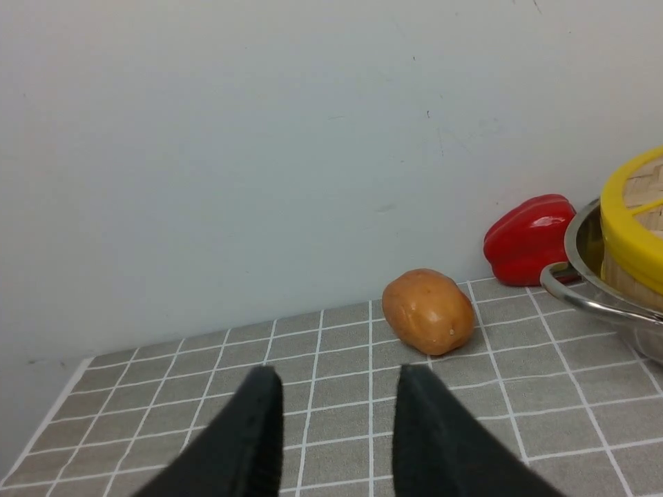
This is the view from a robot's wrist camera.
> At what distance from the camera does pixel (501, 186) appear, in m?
0.569 m
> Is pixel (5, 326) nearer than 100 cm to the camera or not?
yes
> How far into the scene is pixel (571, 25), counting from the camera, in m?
0.512 m
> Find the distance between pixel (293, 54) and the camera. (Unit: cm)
52.1 cm
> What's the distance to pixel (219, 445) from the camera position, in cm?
8.5 cm
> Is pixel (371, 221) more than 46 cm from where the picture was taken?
yes
